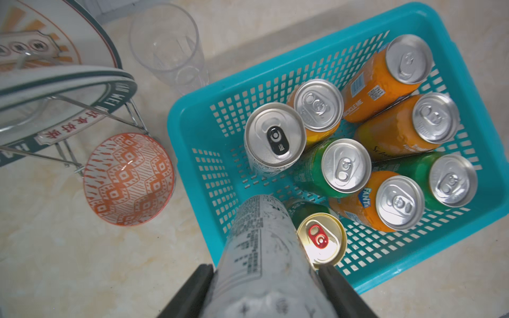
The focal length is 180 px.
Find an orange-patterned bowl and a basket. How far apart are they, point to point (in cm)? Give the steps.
Orange-patterned bowl: at (128, 178), depth ≈ 27.3 cm
Basket: at (207, 117), depth ≈ 22.3 cm
Gap in the image plane ≈ 15.6 cm
Depth gap = 27.3 − 22.3 = 5.0 cm
Distance = √(gap in the image plane² + depth gap²) = √(15.6² + 5.0²) = 16.4 cm
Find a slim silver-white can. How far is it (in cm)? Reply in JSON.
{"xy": [266, 282], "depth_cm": 6.2}
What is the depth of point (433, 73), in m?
0.231
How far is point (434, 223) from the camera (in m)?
0.224
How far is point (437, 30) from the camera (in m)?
0.212
